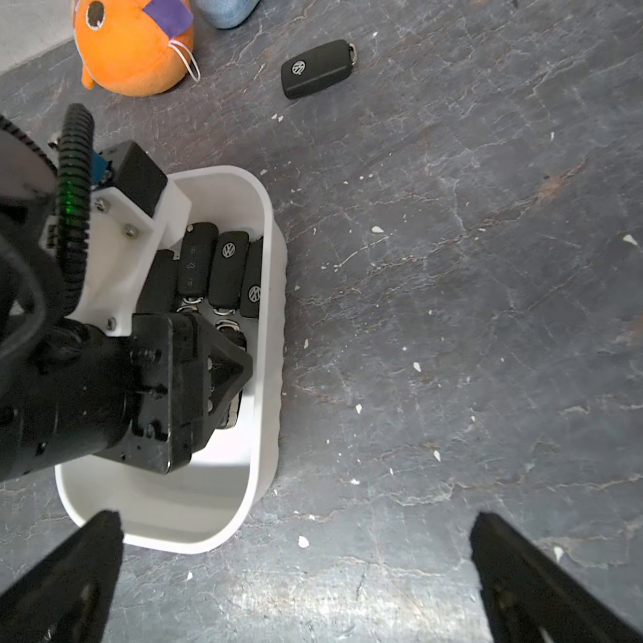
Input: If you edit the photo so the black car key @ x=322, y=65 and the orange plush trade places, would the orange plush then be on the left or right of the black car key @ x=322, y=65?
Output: right
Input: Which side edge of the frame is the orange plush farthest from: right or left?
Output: right
